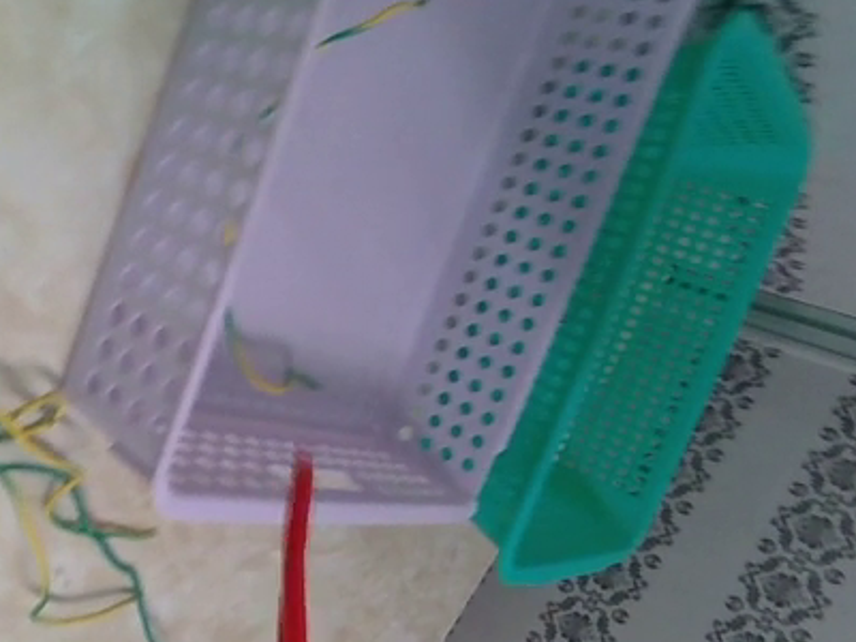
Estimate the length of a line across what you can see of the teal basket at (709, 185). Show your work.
Actual span ~ 35.4 cm
Edges: (533, 583), (773, 45)
Apparent span = sqrt((773 - 533)**2 + (583 - 45)**2) = 589 px
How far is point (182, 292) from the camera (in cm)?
30.3
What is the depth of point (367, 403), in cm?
51.2
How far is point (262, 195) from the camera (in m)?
0.279
